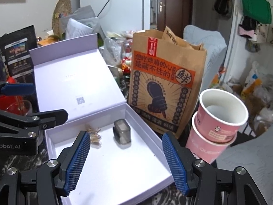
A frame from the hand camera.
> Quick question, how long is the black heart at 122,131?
around 6.6 centimeters
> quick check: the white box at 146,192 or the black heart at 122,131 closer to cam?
the white box
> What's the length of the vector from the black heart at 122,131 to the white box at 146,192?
around 15.0 centimeters
